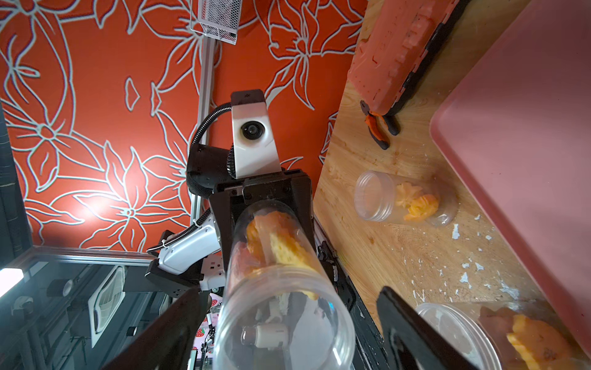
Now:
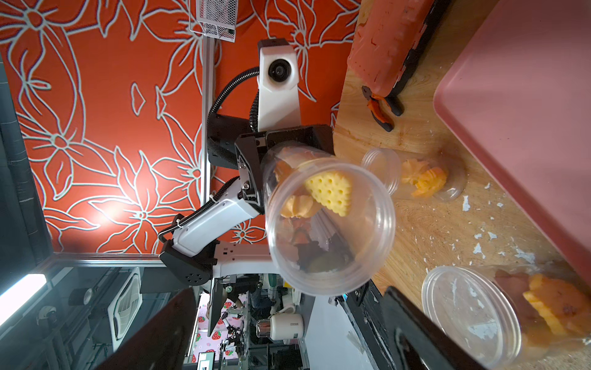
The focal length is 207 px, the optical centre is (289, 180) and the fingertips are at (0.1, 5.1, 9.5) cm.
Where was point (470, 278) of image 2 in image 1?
[455, 317]
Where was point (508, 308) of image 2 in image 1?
[491, 351]
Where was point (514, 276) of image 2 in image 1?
[498, 315]
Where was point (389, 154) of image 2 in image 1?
[383, 179]
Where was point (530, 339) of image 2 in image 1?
out of view
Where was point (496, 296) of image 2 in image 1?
[480, 338]
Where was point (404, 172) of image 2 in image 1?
[398, 195]
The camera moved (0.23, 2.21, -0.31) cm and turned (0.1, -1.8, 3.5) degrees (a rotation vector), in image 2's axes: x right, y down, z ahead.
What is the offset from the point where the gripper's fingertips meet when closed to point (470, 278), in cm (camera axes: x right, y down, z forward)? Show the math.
Same point in image 1: (455, 317)
Lens distortion: small, but non-square pixels can throw off triangulation
Estimated depth ≈ 15.6 cm
Right of the camera ≈ 13.7 cm
Down from the camera ≈ 6.9 cm
From the fingertips = (right, down, depth) − fingertips = (13.7, 6.9, 15.6) − (0.1, 5.1, 9.5) = (13.6, 1.8, 6.1) cm
Between the fingers? no
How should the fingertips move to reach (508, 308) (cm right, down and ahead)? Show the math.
Same point in image 1: (491, 351)
Lens distortion: small
Corrected for the turn = (491, 351) rotated by (-0.1, 1.8, -3.5) degrees = (515, 344)
Parallax in y = 344 − 308 = 36 px
Pixels from centre = 344 − 180 = 164 px
Depth = (focal length × move down − pixels from centre × move ahead) / parallax = (207 × 2.21 − 164 × (-0.31)) / 36 = (457.47 − (-50.84)) / 36 = 508.31 / 36 = 14.1 cm
Right of the camera ≈ 14.9 cm
Down from the camera ≈ 8.1 cm
From the fingertips = (right, down, depth) − fingertips = (14.9, 8.1, 14.1) − (0.1, 5.1, 9.5) = (14.8, 3.0, 4.6) cm
Between the fingers? no
